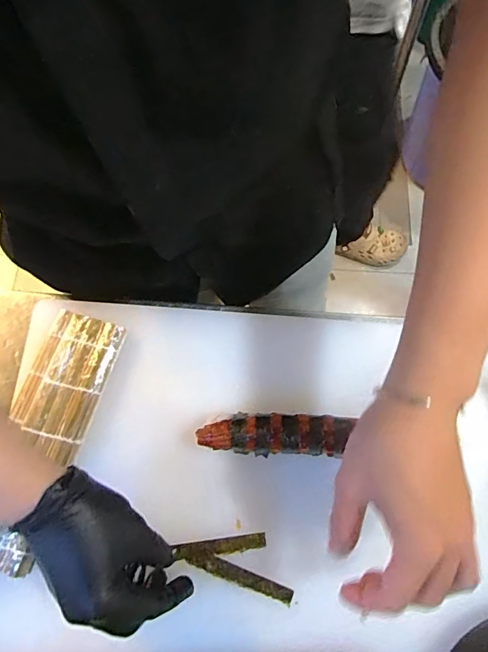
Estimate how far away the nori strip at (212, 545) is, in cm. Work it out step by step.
Edge pixels: (174, 553), (266, 540)
Actual size ≈ 8.5 cm
Size in pixels = sqrt((266 - 174)^2 + (553 - 540)^2) = 93 px
Focal length ≈ 440 px
Depth = focal length * actual size / size in pixels = 440 * 8.5 / 93 = 40.2 cm
